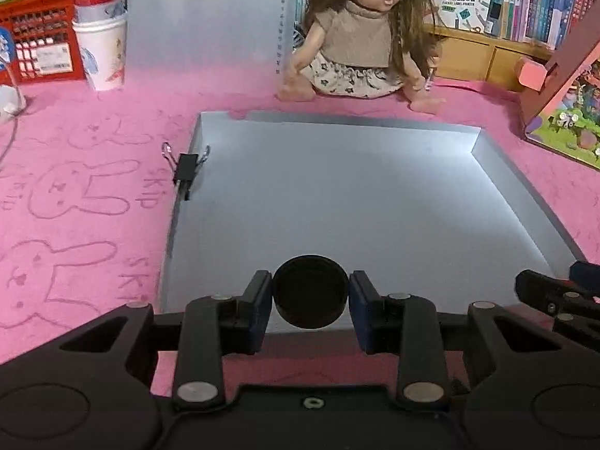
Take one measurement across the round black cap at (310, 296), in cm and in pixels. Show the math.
Physical span ≈ 3.2 cm
Endpoints: (310, 254), (310, 329)
Span in the image = 329 − 254 = 75 px
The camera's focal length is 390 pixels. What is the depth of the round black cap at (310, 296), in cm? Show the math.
Depth = focal length × physical span / span in the image = 390 × 3.2 / 75 = 16.6 cm
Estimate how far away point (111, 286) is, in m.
0.23
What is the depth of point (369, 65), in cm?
49.0
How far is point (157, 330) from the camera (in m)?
0.09
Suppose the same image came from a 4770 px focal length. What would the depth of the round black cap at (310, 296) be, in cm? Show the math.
Depth = focal length × physical span / span in the image = 4770 × 3.2 / 75 = 203.5 cm
